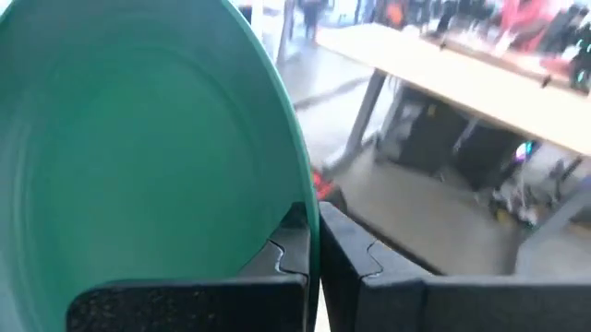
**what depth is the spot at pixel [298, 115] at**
2.506m

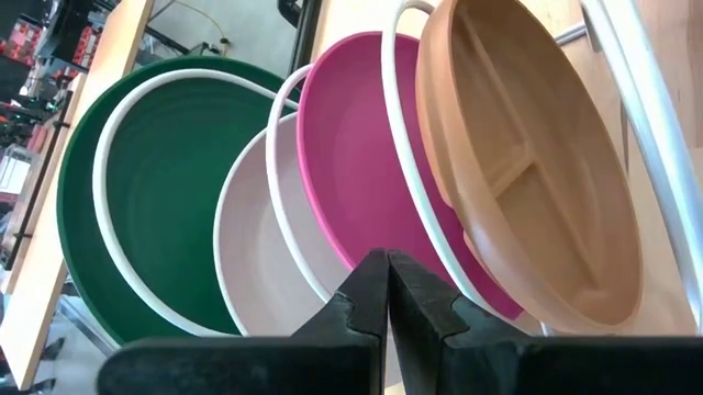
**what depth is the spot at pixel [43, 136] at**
2.033m

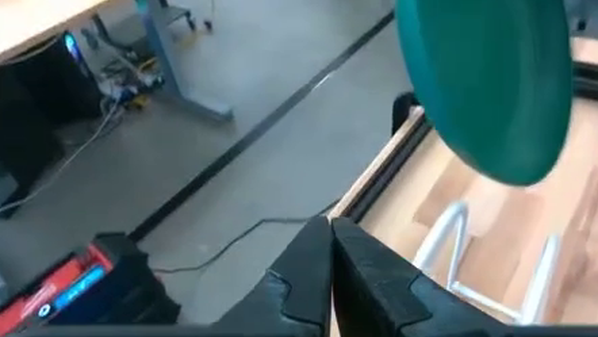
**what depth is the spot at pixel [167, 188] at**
1.929m

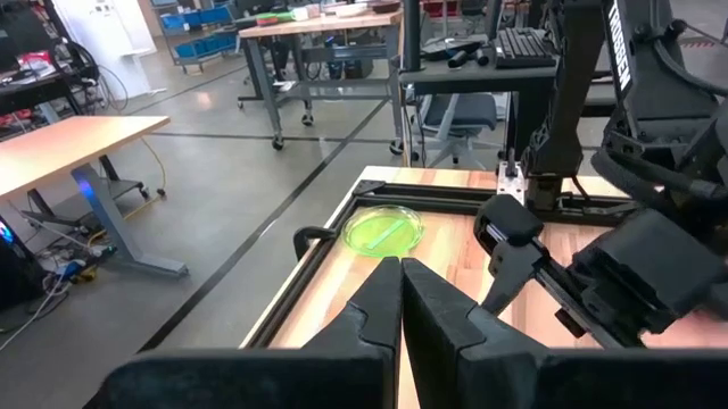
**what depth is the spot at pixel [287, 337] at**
0.527m

